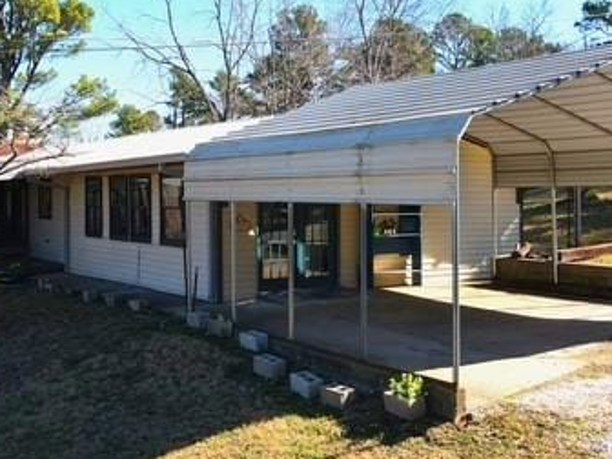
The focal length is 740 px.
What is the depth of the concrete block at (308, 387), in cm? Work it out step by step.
Edge pixels: (288, 383), (323, 383)
True span ≈ 31.9 cm
Apparent span = 323 - 288 = 35 px
Depth = focal length · true span / apparent span = 740 · 31.9 / 35 = 674.5 cm
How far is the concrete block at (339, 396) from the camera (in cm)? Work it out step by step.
Edge pixels: (319, 396), (354, 396)
True span ≈ 30.6 cm
Apparent span = 354 - 319 = 35 px
Depth = focal length · true span / apparent span = 740 · 30.6 / 35 = 647.0 cm
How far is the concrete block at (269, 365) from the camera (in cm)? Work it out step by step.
Edge pixels: (252, 366), (286, 366)
True span ≈ 35.1 cm
Apparent span = 286 - 252 = 34 px
Depth = focal length · true span / apparent span = 740 · 35.1 / 34 = 763.9 cm
